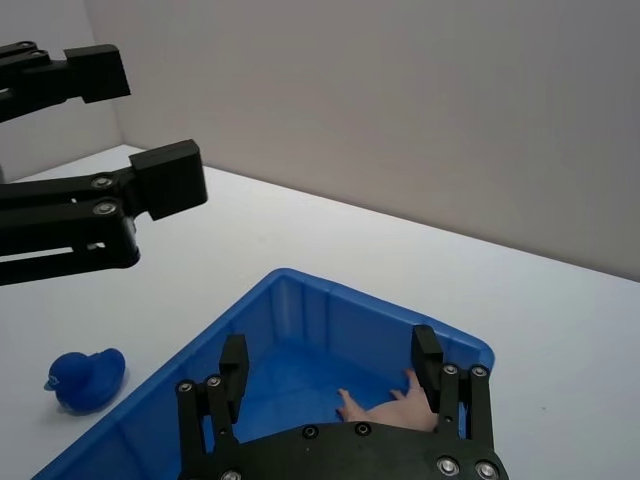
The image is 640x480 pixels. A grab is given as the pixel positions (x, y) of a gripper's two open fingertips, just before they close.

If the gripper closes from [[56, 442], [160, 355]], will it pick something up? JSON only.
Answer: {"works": false, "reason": "slips"}

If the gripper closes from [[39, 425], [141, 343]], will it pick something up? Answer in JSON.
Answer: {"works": true}

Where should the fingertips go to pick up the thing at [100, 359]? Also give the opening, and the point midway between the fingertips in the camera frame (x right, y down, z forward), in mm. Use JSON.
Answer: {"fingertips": [[29, 401], [144, 363]], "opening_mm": 83, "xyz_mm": [-181, 111, 307]}

